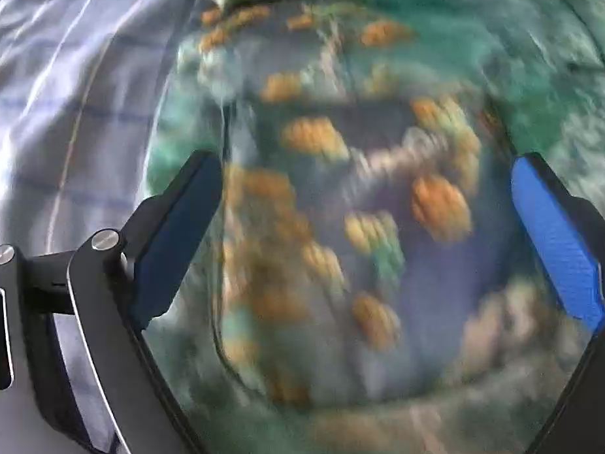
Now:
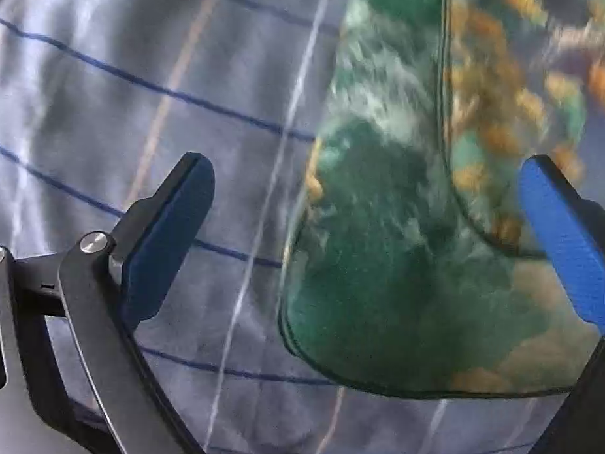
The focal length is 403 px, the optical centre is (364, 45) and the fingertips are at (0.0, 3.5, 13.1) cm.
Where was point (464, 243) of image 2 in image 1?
[242, 406]
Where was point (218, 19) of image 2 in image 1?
[65, 220]
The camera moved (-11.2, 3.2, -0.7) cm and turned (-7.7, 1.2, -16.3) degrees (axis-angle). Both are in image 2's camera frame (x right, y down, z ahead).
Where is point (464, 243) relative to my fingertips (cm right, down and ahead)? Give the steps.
Match in image 1: (242, 406)
Lens distortion: too large to triangulate
Depth by eye ≈ 11.8 cm
Right of the camera ≈ 3.3 cm
Down from the camera ≈ 6.5 cm
From the fingertips = (right, down, depth) − fingertips = (3.3, 6.5, 11.8) − (0.0, 3.5, 13.1) = (3.3, 3.0, -1.3) cm
Between the fingers? no
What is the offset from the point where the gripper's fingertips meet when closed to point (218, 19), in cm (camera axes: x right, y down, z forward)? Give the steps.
Match in image 1: (65, 220)
Lens distortion: too large to triangulate
Depth by eye ≈ 16.0 cm
Right of the camera ≈ -6.1 cm
Down from the camera ≈ -1.1 cm
From the fingertips = (right, down, depth) − fingertips = (-6.1, -1.1, 16.0) − (0.0, 3.5, 13.1) = (-6.1, -4.6, 2.9) cm
Between the fingers? no
